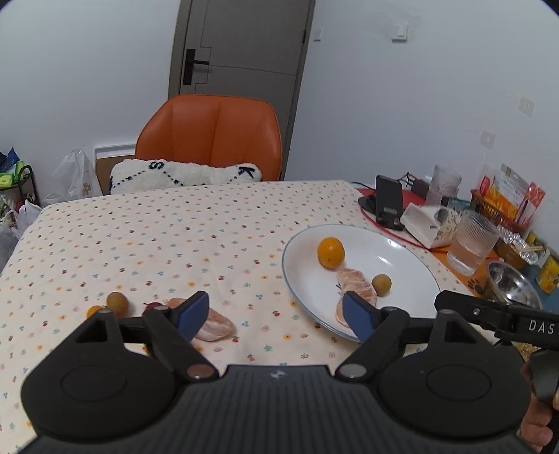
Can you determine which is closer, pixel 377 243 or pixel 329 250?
pixel 329 250

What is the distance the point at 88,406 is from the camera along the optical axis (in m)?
0.037

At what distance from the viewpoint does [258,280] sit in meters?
0.309

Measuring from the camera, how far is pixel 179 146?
2.514 feet

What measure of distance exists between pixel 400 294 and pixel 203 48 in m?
1.626

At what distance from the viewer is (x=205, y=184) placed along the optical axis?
717 mm

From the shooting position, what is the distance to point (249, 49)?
52.77 inches

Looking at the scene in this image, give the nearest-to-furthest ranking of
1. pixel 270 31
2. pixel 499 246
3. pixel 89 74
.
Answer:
pixel 499 246 → pixel 89 74 → pixel 270 31

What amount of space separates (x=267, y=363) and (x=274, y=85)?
173.8 cm

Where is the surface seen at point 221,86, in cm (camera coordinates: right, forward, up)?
(-35.3, 142.3, 92.3)

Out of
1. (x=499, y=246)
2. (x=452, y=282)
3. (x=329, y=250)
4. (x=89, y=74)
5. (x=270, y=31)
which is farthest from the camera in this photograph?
(x=270, y=31)

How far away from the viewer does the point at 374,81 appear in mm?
1032

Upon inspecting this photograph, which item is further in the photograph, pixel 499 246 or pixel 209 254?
pixel 499 246

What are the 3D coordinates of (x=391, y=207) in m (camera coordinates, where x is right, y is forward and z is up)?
(0.229, 0.487, 0.052)

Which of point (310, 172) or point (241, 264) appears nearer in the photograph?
point (241, 264)

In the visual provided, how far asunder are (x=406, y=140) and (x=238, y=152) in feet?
2.306

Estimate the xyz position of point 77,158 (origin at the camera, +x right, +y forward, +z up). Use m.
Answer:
(-1.118, 1.086, 0.420)

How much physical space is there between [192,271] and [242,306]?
8.0 cm

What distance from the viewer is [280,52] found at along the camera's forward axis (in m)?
1.428

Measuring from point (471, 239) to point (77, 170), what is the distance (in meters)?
1.684

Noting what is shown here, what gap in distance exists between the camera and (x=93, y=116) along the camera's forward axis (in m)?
1.169

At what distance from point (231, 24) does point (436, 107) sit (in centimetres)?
126.6

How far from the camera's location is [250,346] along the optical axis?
0.759 feet
